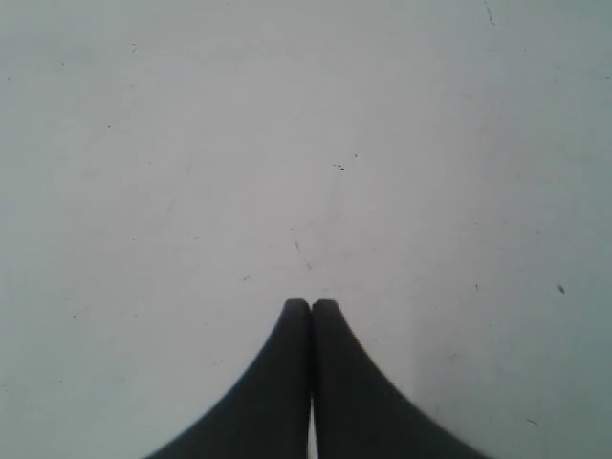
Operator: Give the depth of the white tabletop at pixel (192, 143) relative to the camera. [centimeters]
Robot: The depth is 33.7 centimeters.
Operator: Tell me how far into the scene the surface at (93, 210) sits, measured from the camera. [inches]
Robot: Estimated at 12.0 inches.
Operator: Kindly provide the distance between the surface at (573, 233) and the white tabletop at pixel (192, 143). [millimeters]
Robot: About 247 millimeters, straight-line.
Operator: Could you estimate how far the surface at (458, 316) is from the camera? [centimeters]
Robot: Close to 23.7 centimeters.
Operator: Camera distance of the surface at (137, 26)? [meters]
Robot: Depth: 0.458 meters.
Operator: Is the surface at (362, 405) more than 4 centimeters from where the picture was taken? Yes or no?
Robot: Yes.
